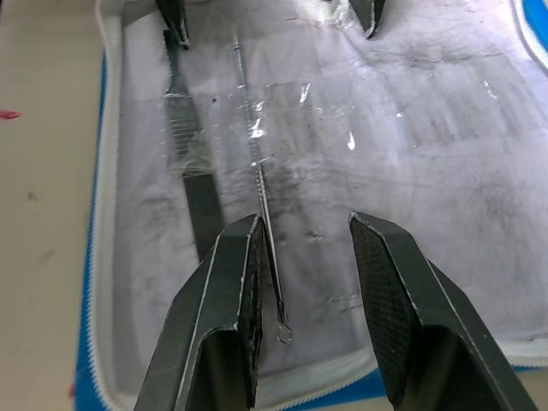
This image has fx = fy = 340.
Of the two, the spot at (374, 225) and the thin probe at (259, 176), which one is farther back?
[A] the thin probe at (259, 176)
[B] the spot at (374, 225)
[A]
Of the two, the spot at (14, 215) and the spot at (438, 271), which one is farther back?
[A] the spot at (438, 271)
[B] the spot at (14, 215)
[B]
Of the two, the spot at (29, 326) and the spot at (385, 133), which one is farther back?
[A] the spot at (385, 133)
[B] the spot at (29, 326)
[A]
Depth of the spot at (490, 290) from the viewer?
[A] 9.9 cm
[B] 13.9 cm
[A]
